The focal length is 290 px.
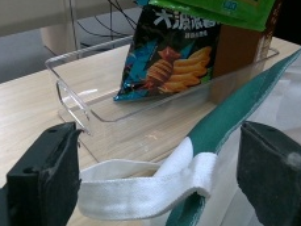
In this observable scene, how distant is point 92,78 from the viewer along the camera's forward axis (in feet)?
1.42

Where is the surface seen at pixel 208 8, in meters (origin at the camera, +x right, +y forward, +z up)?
(0.057, 0.287, 0.103)

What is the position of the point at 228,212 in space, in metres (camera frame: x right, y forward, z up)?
(0.067, 0.247, -0.086)

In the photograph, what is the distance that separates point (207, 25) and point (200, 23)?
11 mm

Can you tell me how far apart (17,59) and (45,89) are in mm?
1663

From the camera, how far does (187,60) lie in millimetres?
361

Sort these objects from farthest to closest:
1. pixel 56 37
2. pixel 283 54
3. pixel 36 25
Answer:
pixel 56 37 > pixel 36 25 > pixel 283 54

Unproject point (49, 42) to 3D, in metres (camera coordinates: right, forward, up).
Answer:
(-0.705, 1.968, 0.489)

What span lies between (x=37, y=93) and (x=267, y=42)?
32.3cm

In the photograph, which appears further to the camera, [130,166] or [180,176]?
[130,166]

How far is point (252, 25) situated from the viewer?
297 millimetres

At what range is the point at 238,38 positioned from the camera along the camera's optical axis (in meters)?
0.34

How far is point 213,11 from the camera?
289 mm

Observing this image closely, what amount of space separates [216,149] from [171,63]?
0.22m

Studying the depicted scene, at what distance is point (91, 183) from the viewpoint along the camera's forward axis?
0.17 meters

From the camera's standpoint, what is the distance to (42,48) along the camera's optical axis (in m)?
2.06

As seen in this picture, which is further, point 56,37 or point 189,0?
point 56,37

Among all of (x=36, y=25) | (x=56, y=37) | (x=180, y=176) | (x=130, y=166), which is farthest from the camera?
(x=56, y=37)

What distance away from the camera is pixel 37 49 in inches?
80.32

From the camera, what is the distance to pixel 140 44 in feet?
1.16

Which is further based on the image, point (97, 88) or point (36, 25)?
point (36, 25)

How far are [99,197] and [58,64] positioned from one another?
0.23 m

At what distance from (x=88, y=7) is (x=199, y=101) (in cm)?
145.1
